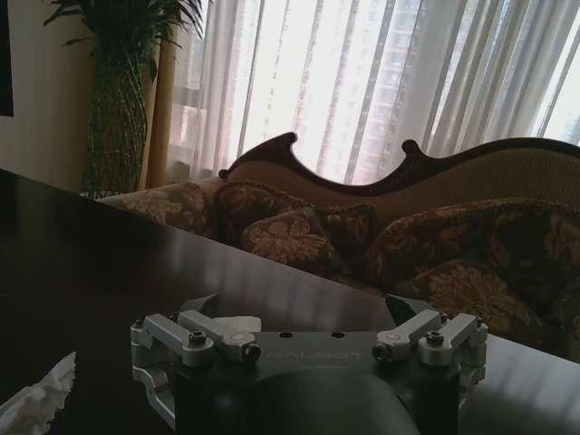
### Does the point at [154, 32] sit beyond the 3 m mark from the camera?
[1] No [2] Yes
[1] No

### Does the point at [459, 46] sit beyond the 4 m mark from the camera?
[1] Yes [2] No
[2] No

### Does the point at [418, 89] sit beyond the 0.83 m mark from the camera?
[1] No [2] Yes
[2] Yes

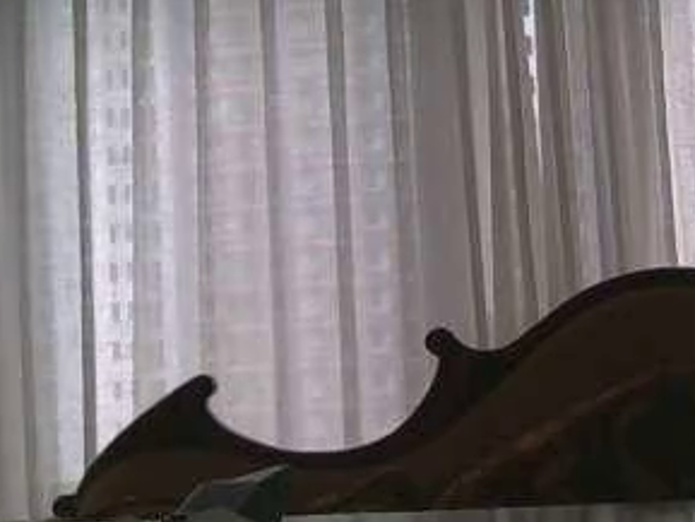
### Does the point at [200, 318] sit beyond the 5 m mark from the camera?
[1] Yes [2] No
[2] No

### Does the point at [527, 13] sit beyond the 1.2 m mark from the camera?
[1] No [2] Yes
[2] Yes

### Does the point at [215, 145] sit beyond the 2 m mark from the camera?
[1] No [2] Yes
[2] Yes

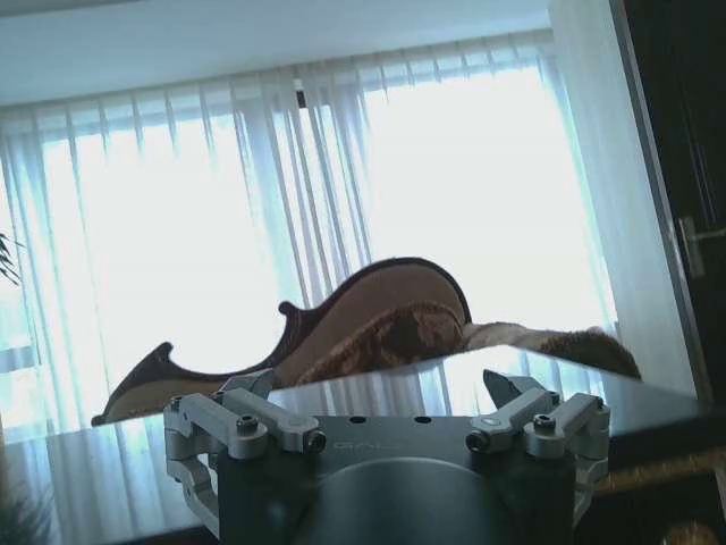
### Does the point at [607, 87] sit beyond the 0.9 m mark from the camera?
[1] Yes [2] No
[1] Yes

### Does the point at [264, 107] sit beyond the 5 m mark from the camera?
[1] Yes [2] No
[2] No

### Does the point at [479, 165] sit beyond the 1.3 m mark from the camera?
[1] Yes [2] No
[1] Yes

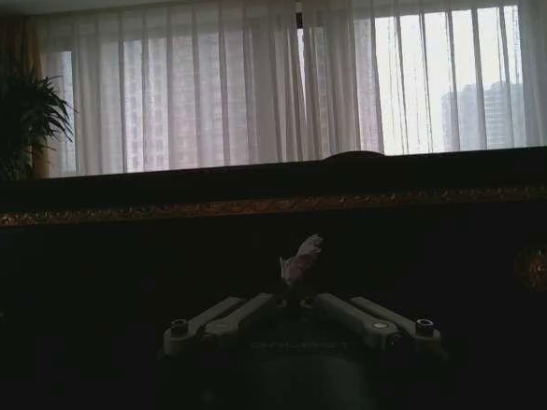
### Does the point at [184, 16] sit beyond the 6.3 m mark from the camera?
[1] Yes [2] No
[2] No

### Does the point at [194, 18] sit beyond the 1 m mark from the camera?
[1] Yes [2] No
[1] Yes

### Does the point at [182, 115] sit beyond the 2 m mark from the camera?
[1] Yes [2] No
[1] Yes

